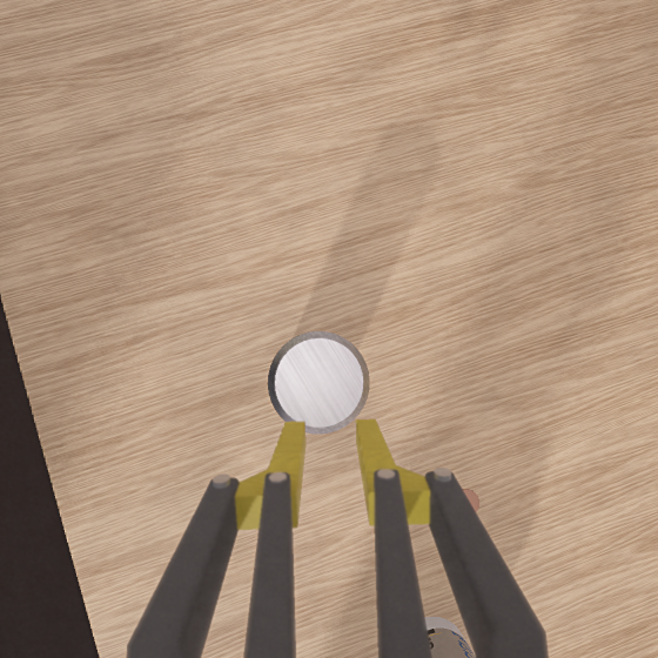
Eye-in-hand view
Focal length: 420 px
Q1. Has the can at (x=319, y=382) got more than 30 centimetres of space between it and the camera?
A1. Nope

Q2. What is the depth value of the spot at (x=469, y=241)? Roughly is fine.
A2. 37 centimetres

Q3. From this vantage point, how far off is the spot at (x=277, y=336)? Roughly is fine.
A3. 35 centimetres

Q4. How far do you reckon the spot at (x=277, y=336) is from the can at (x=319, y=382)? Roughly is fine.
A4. 14 centimetres

